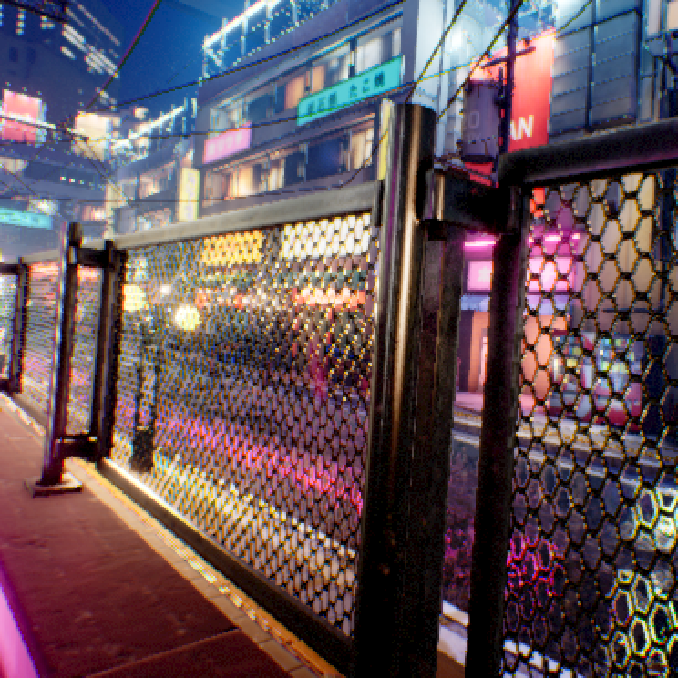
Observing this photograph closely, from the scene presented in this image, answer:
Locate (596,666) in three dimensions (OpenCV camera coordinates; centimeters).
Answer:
(171, 214, 370)

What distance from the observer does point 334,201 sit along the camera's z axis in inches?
60.4

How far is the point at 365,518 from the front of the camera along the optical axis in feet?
3.40

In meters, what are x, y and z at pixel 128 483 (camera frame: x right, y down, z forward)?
(-0.89, 0.63, 2.76)

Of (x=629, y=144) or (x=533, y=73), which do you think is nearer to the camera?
(x=629, y=144)

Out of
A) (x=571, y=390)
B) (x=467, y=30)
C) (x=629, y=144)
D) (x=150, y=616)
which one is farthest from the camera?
(x=467, y=30)

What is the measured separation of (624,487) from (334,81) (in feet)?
58.4

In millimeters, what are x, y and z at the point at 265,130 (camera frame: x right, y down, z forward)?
(-2765, -8434, 23755)

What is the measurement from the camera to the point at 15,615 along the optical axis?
1.93m

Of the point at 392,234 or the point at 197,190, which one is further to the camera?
the point at 197,190

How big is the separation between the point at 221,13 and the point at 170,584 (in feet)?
164

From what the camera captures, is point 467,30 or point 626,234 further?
point 467,30

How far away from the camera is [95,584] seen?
6.85 feet

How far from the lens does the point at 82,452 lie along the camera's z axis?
3.11 meters

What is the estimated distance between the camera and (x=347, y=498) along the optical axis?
283 inches

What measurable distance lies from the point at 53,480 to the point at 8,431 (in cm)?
159

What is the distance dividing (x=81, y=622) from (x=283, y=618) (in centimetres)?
61

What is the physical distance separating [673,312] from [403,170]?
13.0 metres

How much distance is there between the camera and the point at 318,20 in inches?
818

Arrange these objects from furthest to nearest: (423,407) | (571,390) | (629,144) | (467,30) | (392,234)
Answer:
(467,30), (571,390), (423,407), (392,234), (629,144)

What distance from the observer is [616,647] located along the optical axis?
12.8ft

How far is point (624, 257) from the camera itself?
12790 millimetres

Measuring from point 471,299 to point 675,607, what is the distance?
13.1m
